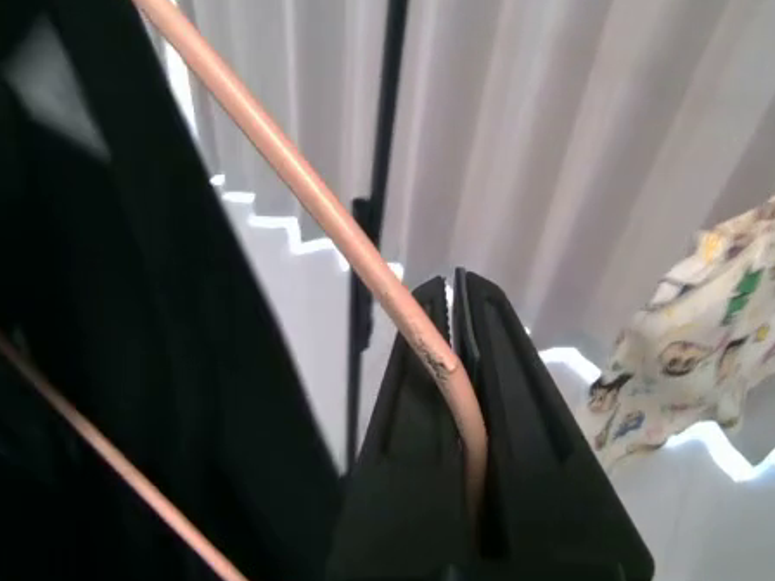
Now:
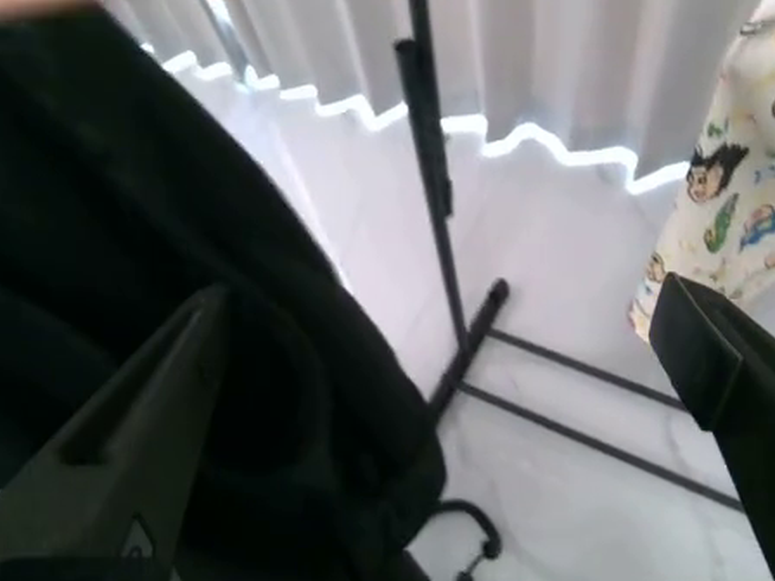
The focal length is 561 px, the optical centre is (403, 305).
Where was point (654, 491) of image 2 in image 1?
out of view
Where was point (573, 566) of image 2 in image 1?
out of view
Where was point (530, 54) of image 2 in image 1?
[455, 221]
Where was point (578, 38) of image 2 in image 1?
[497, 219]
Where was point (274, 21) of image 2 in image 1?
[232, 133]
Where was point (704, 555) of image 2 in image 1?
out of view
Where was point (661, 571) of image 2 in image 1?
out of view
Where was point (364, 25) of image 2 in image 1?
[315, 159]
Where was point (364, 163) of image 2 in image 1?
[286, 278]
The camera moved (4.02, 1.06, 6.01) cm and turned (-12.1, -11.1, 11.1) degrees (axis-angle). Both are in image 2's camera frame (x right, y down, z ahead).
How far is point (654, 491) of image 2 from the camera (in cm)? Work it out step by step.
Match in image 1: out of view, so can't triangulate
Estimated depth ≈ 99.4 cm
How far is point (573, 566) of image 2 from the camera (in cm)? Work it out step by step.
Match in image 1: out of view, so can't triangulate
Estimated depth ≈ 95.8 cm
